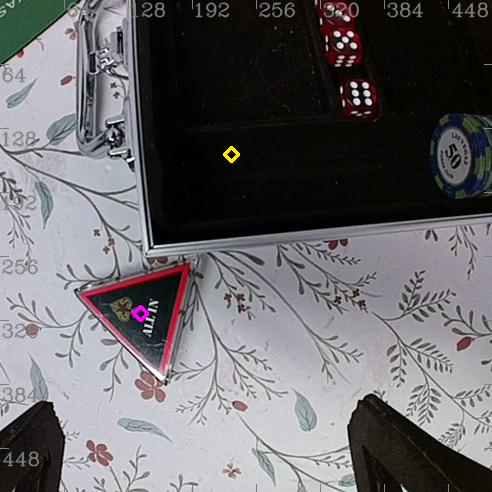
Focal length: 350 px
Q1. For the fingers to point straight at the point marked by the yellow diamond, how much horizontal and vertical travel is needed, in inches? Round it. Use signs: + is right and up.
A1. (+1, +2)

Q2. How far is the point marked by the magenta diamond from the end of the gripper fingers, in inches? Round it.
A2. 3

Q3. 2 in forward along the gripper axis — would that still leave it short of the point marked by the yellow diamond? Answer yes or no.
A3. yes

